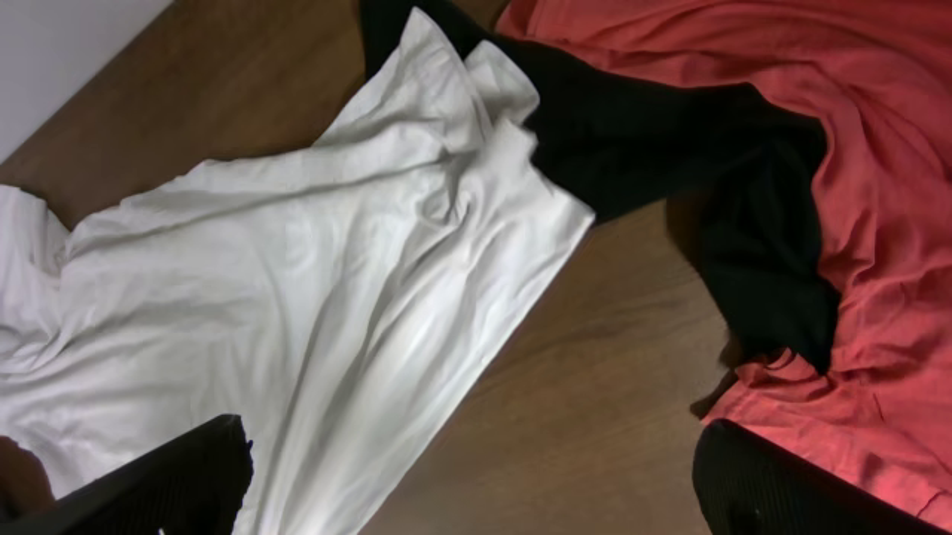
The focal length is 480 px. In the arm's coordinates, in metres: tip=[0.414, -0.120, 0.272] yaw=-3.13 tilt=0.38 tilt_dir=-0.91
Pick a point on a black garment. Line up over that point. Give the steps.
Black garment: at (643, 140)
Where the gripper would land: (562, 267)
Gap right in the picture ≈ 0.053 m
Gap up in the picture ≈ 0.090 m
Picture right, in the arm's axes = (cos(yaw), sin(yaw)) = (cos(-3.13), sin(-3.13)) = (-1.000, -0.012)
Picture up, in the arm's axes = (-sin(yaw), cos(yaw)) = (0.012, -1.000)
Move = gap right * picture right + gap up * picture up = 0.053 * (-1.000, -0.012) + 0.090 * (0.012, -1.000) = (-0.052, -0.091) m
New position = tip + move = (0.414, -0.120) + (-0.052, -0.091) = (0.362, -0.211) m
Length of the move = sqrt((-0.052)^2 + (-0.091)^2) = 0.105 m
Lined up to begin with (within 0.02 m)? 0.105 >= 0.02, so no
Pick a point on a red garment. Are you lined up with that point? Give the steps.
Red garment: at (844, 60)
Where the gripper would land: (562, 267)
Gap right in the picture ≈ 0.159 m
Gap up in the picture ≈ 0.130 m
Picture right, in the arm's axes = (cos(yaw), sin(yaw)) = (cos(-3.13), sin(-3.13)) = (-1.000, -0.012)
Picture up, in the arm's axes = (-sin(yaw), cos(yaw)) = (0.012, -1.000)
Move = gap right * picture right + gap up * picture up = 0.159 * (-1.000, -0.012) + 0.130 * (0.012, -1.000) = (-0.157, -0.132) m
New position = tip + move = (0.414, -0.120) + (-0.157, -0.132) = (0.257, -0.252) m
Length of the move = sqrt((-0.157)^2 + (-0.132)^2) = 0.205 m
Lined up (within 0.02 m)? 0.205 >= 0.02, so no
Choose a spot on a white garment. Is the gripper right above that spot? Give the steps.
White garment: at (299, 292)
Where the gripper would land: (562, 267)
Gap right in the picture ≈ -0.223 m
Gap up in the picture ≈ -0.029 m
Picture right, in the arm's axes = (cos(yaw), sin(yaw)) = (cos(-3.13), sin(-3.13)) = (-1.000, -0.012)
Picture up, in the arm's axes = (-sin(yaw), cos(yaw)) = (0.012, -1.000)
Move = gap right * picture right + gap up * picture up = -0.223 * (-1.000, -0.012) + (-0.029) * (0.012, -1.000) = (0.223, 0.032) m
New position = tip + move = (0.414, -0.120) + (0.223, 0.032) = (0.637, -0.088) m
Length of the move = sqrt(0.223^2 + 0.032^2) = 0.225 m
Lined up (within 0.02 m)? 0.225 >= 0.02, so no
